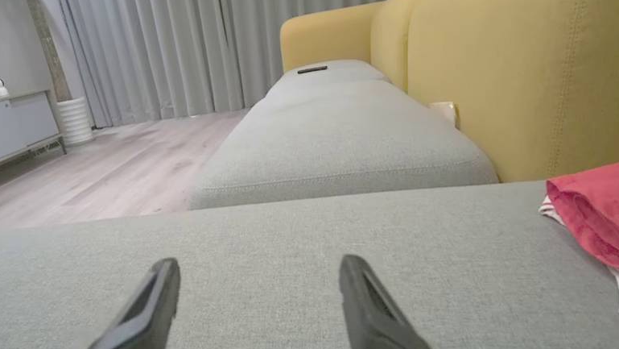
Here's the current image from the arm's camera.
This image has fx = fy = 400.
depth margin the spot at pixel 39,122 over the spot at pixel 118,233 ... 226 cm.
the spot at pixel 333,99 camera depth ... 121 cm.
depth to the spot at pixel 463,74 ... 97 cm.
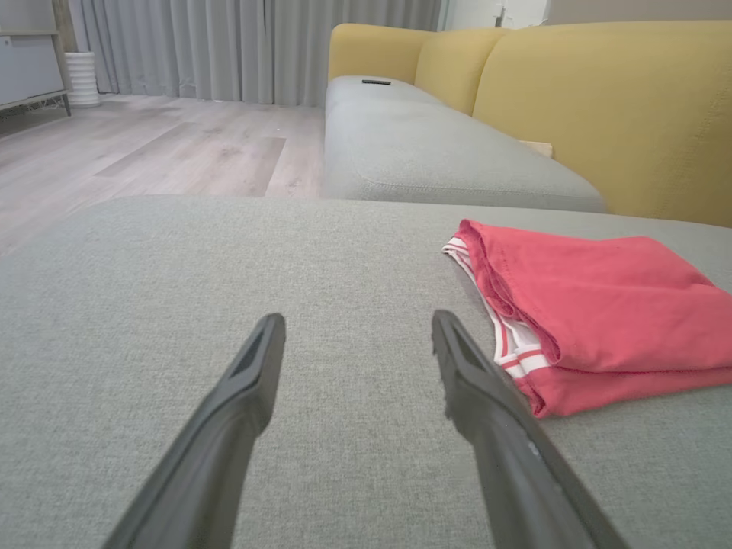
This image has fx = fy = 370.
the spot at pixel 515,245 camera depth ... 31 cm.
depth to the spot at pixel 507,57 ... 138 cm.
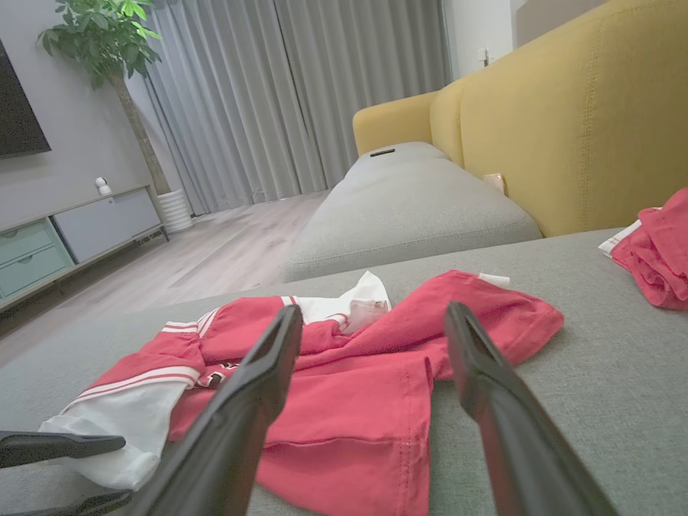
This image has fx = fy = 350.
the spot at pixel 59,223 camera depth ... 221 cm.
depth to the spot at pixel 274,199 ... 415 cm.
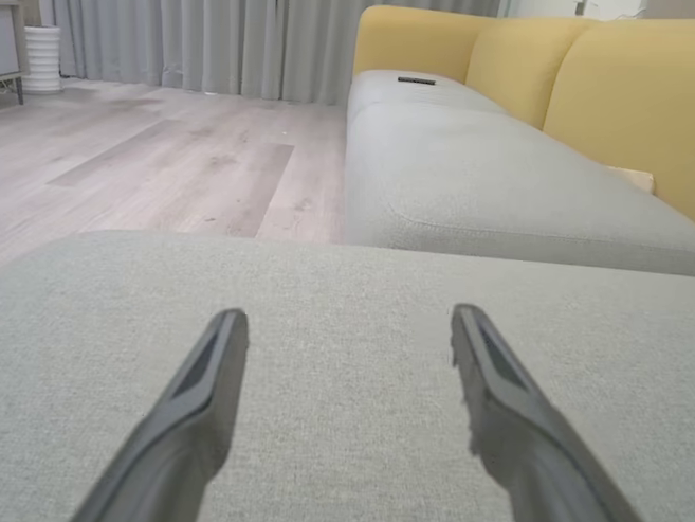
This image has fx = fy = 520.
the spot at pixel 332,165 camera depth ... 226 cm.
depth to the spot at pixel 547,218 ... 76 cm.
